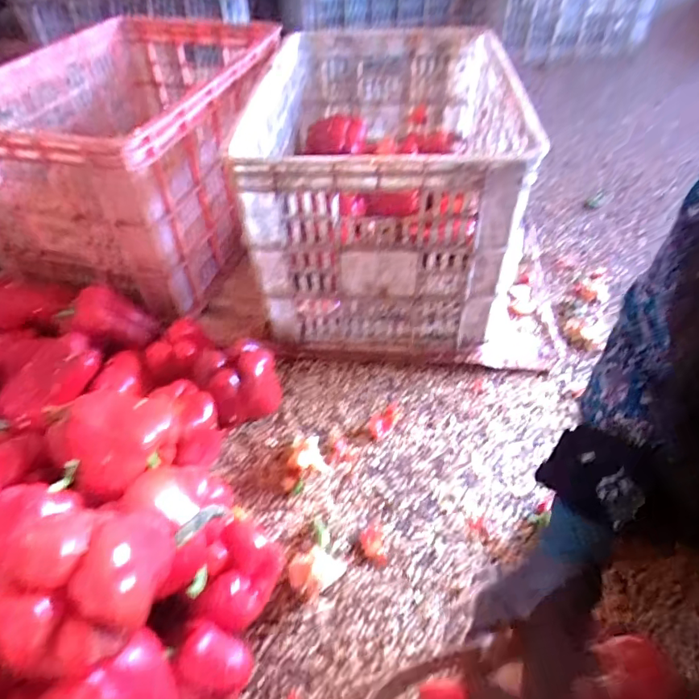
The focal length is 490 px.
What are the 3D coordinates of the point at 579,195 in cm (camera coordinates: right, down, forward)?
(49.3, -33.1, 104.4)

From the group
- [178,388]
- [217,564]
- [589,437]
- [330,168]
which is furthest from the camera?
[178,388]

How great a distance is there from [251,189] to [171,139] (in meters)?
0.178

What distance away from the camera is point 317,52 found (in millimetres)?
868

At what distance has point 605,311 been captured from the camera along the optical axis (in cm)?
78.8

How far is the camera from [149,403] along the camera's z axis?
1.667 ft

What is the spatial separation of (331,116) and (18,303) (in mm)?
600

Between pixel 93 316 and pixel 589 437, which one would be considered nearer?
pixel 589 437

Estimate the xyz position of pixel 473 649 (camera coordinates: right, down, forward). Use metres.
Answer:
(0.088, 0.214, 0.346)

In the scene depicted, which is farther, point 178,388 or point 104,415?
point 178,388

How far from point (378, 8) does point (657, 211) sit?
1063mm

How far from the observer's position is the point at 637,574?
513mm

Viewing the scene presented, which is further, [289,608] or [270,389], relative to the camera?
[270,389]

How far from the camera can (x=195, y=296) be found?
750 millimetres

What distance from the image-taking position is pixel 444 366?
702 mm

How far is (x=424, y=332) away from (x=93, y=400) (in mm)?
420

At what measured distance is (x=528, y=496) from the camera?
57.5 centimetres

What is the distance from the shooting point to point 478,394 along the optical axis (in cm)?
68.1

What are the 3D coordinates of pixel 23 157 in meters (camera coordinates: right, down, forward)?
(-0.400, -0.236, 0.598)

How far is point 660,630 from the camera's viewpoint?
0.483m

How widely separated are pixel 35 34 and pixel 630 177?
1.435 m

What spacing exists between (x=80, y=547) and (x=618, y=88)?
5.867 ft

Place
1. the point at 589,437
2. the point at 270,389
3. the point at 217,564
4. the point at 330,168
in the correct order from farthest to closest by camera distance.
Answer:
the point at 270,389
the point at 330,168
the point at 217,564
the point at 589,437
